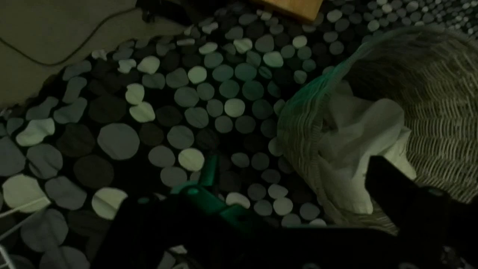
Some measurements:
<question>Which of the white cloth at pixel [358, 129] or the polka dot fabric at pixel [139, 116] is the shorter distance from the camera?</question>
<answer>white cloth</answer>
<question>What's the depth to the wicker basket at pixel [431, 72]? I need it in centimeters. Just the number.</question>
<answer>40.1</answer>
